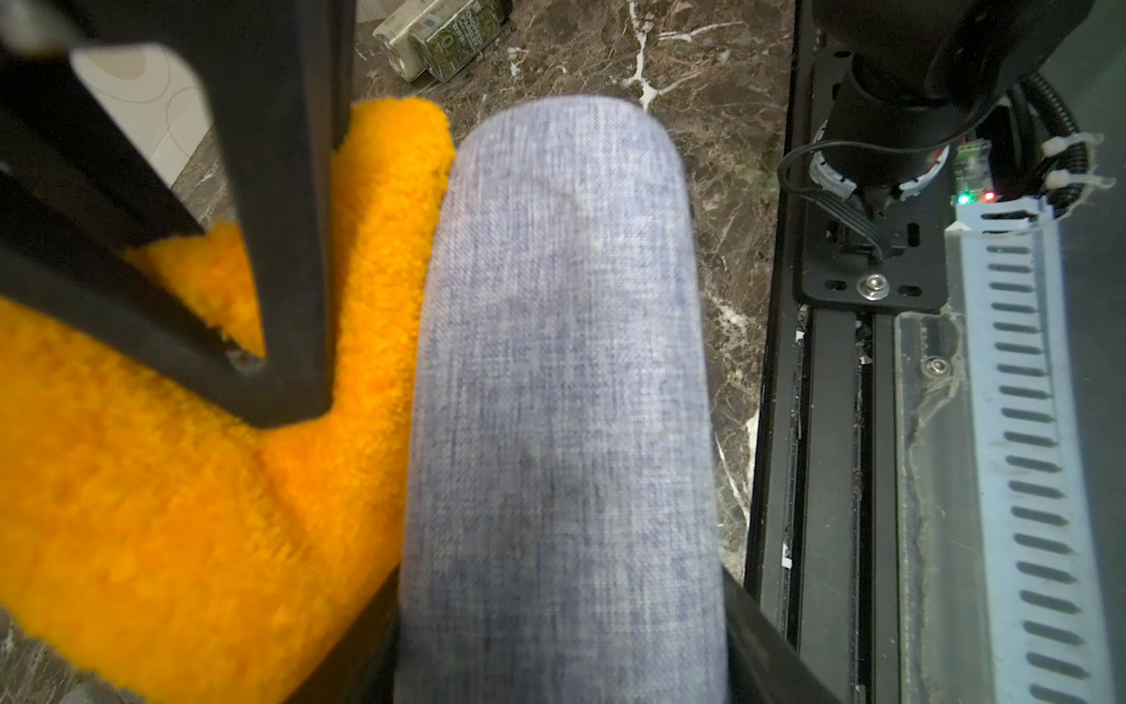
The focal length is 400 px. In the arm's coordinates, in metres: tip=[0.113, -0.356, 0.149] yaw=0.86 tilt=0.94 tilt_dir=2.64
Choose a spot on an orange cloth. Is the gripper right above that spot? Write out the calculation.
Orange cloth: at (201, 541)
Going straight down, the gripper lands at: (559, 574)
Error right in the image ≈ -0.049 m
Error up in the image ≈ 0.007 m
Image right, in the arm's axes = (cos(yaw), sin(yaw)) = (cos(0.86), sin(0.86)) = (0.652, 0.758)
Image up, in the arm's axes = (-sin(yaw), cos(yaw)) = (-0.758, 0.652)
Move = error right × image right + error up × image up = -0.049 × (0.652, 0.758) + 0.007 × (-0.758, 0.652) = (-0.037, -0.033) m
Target = tip + move = (0.113, -0.356) + (-0.037, -0.033) = (0.076, -0.389) m
Distance to move = √((-0.037)² + (-0.033)²) = 0.050 m
Lined up (within 0.02 m)? 0.050 ≥ 0.02, so no
